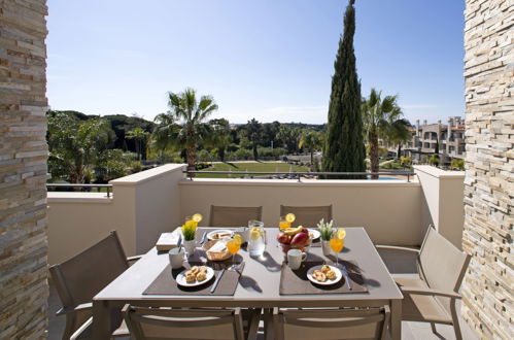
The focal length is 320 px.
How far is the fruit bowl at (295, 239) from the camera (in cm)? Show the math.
Edges: (277, 239), (310, 239)
Actual size parallel to the image plane ≈ 22.2 cm
Size in the image = 310 - 277 = 33 px
Depth = focal length * actual size / size in the image = 320 * 22.2 / 33 = 215.3 cm
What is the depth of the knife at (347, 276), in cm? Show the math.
Edges: (343, 265), (350, 290)
Actual size parallel to the image plane ≈ 14.8 cm
Size in the image = sqrt((350 - 343)^2 + (290 - 265)^2) = 26 px
Depth = focal length * actual size / size in the image = 320 * 14.8 / 26 = 182.2 cm
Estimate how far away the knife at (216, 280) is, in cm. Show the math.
Edges: (223, 269), (211, 293)
Actual size parallel to the image plane ≈ 15.4 cm
Size in the image = sqrt((223 - 211)^2 + (293 - 269)^2) = 27 px
Depth = focal length * actual size / size in the image = 320 * 15.4 / 27 = 182.5 cm
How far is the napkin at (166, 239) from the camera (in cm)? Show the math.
Edges: (155, 245), (181, 236)
Actual size parallel to the image plane ≈ 20.1 cm
Size in the image = sqrt((181 - 155)^2 + (245 - 236)^2) = 28 px
Depth = focal length * actual size / size in the image = 320 * 20.1 / 28 = 229.7 cm
